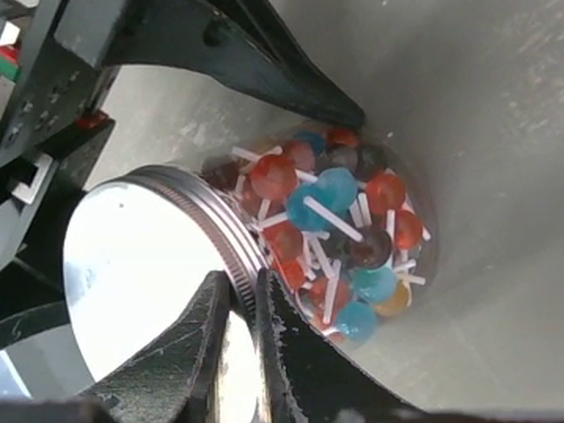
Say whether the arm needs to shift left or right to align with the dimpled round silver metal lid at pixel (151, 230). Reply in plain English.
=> The dimpled round silver metal lid at pixel (151, 230)? left.
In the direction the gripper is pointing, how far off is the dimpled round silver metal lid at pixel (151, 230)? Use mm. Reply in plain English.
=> 22 mm more.
